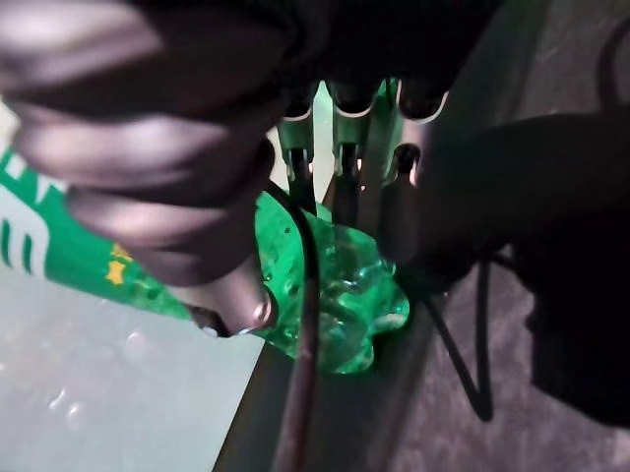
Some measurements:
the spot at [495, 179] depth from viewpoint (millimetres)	161
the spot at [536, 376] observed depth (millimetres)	122
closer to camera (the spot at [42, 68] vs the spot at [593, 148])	spot at [42, 68]
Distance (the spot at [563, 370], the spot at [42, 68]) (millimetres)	168
